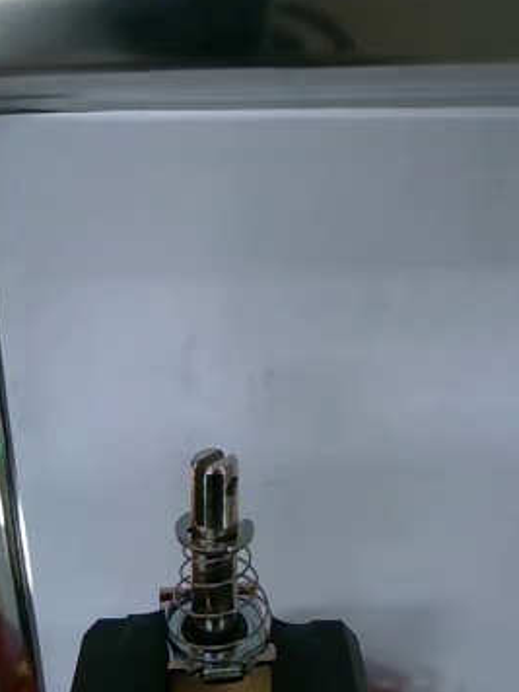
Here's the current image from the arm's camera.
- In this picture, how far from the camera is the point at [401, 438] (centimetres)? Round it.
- 14 centimetres
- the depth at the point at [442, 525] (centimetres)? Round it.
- 15 centimetres
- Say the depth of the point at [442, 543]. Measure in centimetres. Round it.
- 15 centimetres
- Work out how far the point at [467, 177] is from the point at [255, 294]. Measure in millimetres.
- 40 millimetres
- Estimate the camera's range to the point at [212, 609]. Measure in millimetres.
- 99 millimetres
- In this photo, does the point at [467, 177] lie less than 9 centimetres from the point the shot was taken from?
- no
